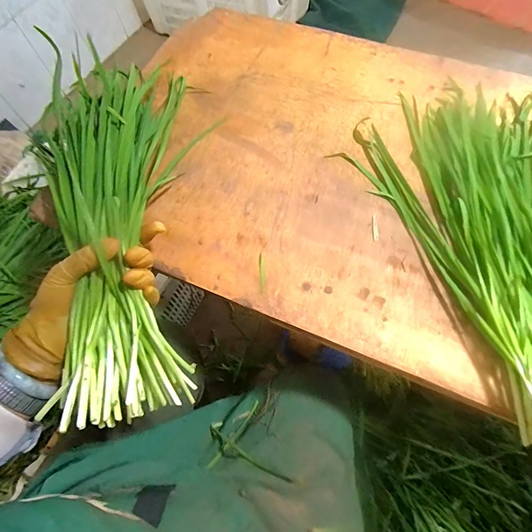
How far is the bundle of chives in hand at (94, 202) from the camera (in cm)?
37.2
